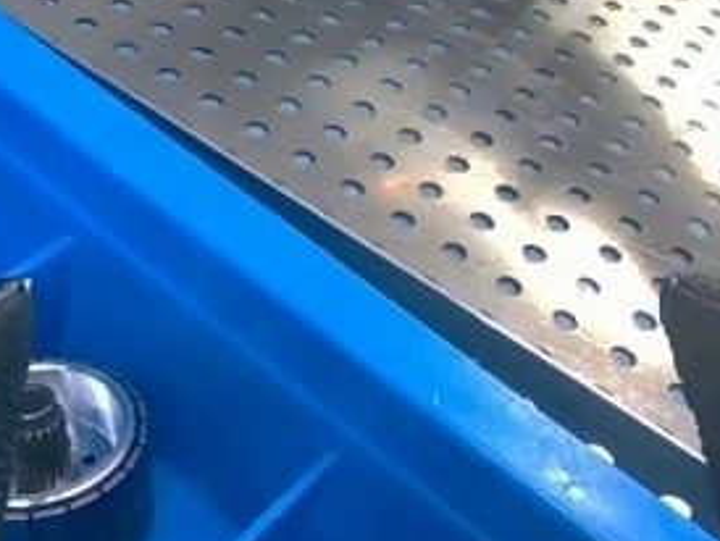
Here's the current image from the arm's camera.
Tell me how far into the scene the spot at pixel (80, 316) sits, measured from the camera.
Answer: About 17.1 cm.
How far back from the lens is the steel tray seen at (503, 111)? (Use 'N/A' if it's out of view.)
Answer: Close to 30.0 cm.
